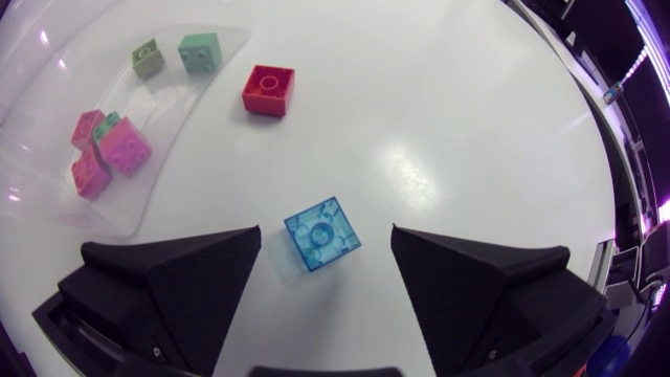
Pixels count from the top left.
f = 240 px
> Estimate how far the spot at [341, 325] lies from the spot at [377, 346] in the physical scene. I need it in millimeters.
29 mm
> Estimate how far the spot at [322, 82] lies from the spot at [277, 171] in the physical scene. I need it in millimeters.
88 mm
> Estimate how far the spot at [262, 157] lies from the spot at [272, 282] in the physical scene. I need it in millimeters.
83 mm
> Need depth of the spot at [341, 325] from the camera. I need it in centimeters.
12.4 cm
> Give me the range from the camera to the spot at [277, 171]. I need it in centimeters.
15.7 cm
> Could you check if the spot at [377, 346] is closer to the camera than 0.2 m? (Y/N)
Y
